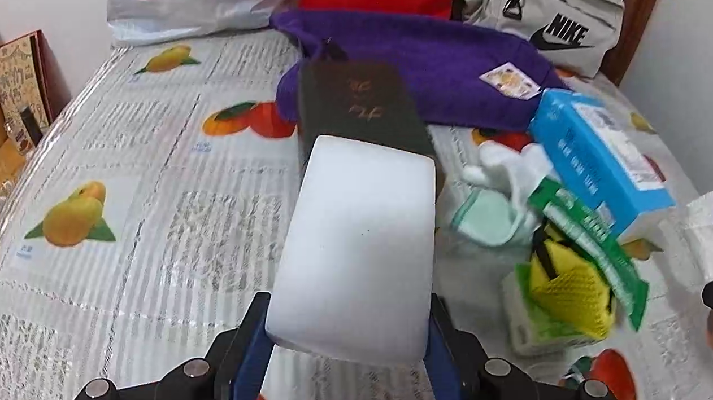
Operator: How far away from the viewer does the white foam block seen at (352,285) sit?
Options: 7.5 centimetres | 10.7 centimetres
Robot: 10.7 centimetres
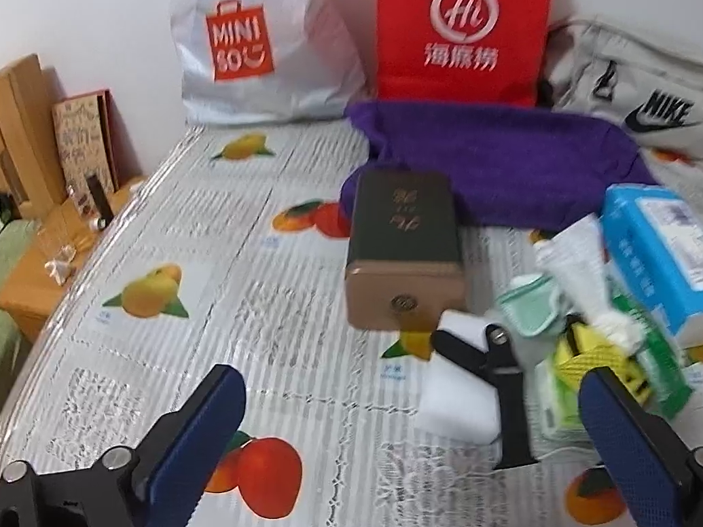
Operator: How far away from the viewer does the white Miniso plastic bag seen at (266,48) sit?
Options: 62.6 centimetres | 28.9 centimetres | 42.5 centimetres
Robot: 42.5 centimetres
